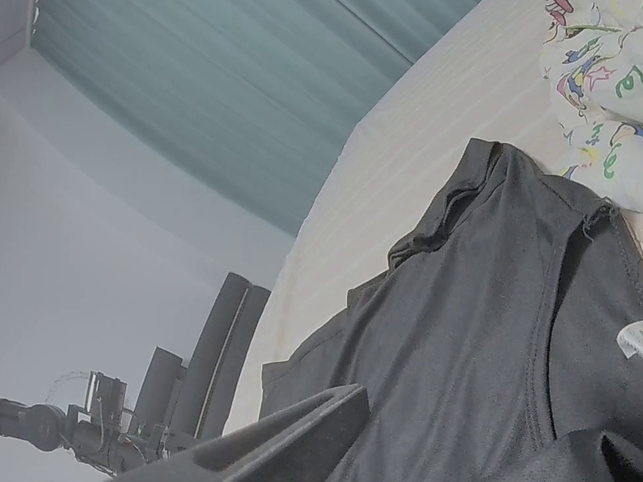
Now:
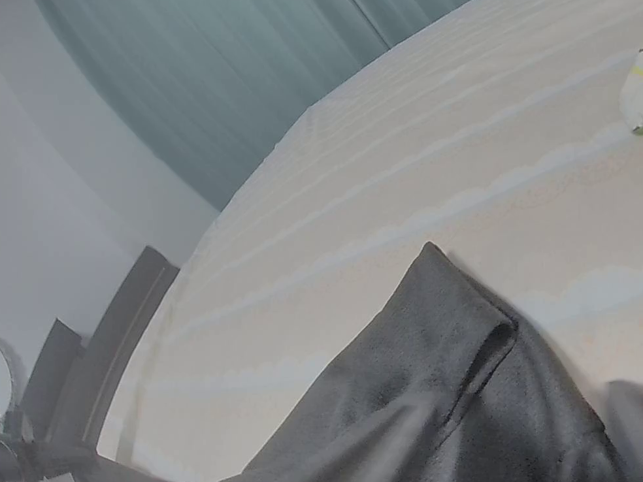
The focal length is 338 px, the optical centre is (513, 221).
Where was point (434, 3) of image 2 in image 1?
[439, 15]
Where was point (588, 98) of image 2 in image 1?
[532, 68]
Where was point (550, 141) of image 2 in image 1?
[517, 91]
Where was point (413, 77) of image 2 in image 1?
[443, 79]
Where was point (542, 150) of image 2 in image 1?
[514, 95]
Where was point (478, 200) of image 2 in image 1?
[491, 121]
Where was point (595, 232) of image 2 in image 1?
[530, 114]
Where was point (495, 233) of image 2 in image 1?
[499, 128]
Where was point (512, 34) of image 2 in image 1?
[500, 38]
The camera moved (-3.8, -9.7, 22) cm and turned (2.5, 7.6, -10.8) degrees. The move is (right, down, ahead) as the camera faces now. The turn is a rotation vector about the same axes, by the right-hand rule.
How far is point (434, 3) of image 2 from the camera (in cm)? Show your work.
Same point in image 1: (439, 15)
Lens distortion: too large to triangulate
Depth by eye ≈ 114.3 cm
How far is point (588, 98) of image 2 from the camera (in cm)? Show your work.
Same point in image 1: (532, 68)
Lens distortion: too large to triangulate
Depth by eye ≈ 18.4 cm
